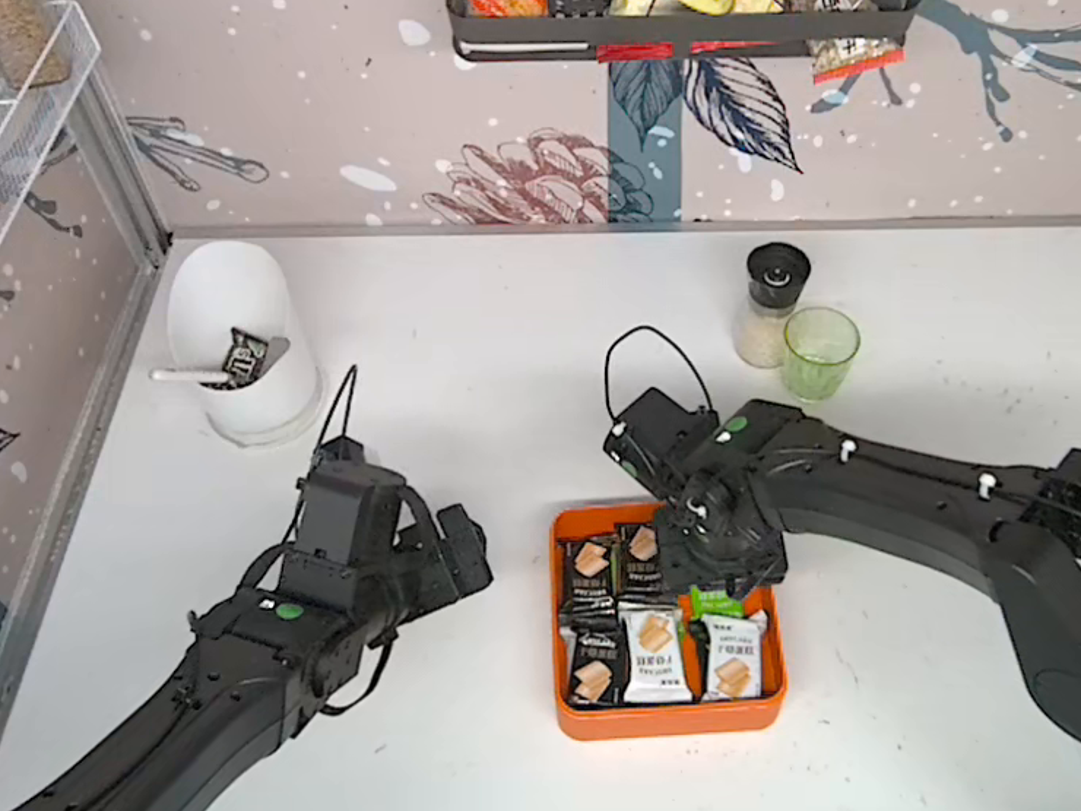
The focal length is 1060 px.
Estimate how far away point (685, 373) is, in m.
0.854
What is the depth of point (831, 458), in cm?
64.4
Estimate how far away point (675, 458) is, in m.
0.755
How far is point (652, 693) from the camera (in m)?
0.850
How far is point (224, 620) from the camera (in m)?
0.617
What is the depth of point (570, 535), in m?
0.949
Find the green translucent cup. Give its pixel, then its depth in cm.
(820, 345), 107.3 cm
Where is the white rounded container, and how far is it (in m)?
(232, 325), 1.059 m
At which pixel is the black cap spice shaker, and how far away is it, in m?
(779, 275), 1.031 m
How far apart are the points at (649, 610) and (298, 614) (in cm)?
36.0
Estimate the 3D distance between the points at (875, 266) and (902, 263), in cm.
3.1
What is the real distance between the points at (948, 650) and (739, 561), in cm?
24.0
